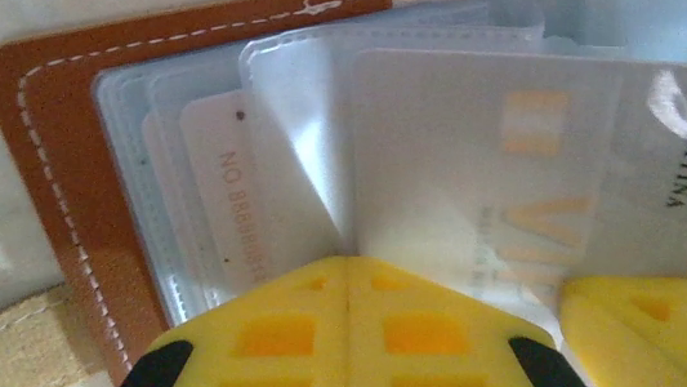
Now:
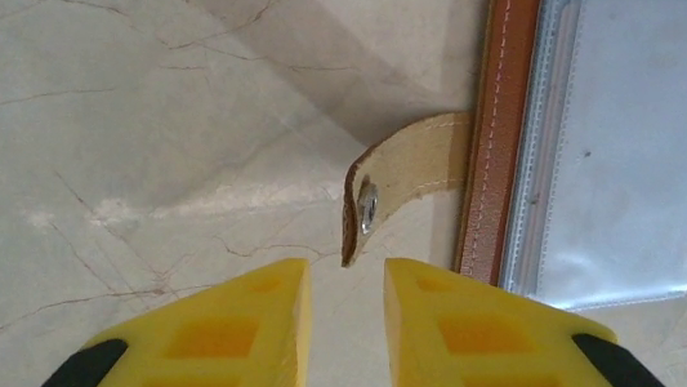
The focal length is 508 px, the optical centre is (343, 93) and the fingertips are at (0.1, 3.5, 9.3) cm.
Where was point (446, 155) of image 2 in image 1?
[58, 343]
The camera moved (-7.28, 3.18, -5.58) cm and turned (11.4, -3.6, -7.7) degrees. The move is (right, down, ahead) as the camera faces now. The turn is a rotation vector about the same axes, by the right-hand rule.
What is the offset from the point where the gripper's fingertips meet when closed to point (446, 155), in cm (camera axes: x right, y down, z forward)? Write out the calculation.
In image 1: (58, 343)
Lens distortion: small
Corrected for the turn = (58, 343) rotated by (-11.4, 3.6, 7.7) degrees = (28, 427)
Disparity in x = 28 - 446 = -418 px
Pixels from centre = 28 - 343 = -315 px
Depth = (focal length × move right - pixels from centre × move ahead) / disparity = (508 × (-7.28) - (-315) × (-5.58)) / (-418) = (-3698.24 - 1757.7) / (-418) = -5455.94 / (-418) = 13.1 cm
Right of the camera = (x - centre x) × depth / focal length = (446 - 343) × 13.1 / 508 = 2.7 cm
Down from the camera = (y - centre y) × depth / focal length = (155 - 93) × 13.1 / 508 = 1.6 cm
From the fingertips = (right, down, depth) - fingertips = (2.7, 1.6, 13.1) - (0.1, 3.5, 9.3) = (2.6, -1.9, 3.8) cm
Is that point where the fingertips would close? no
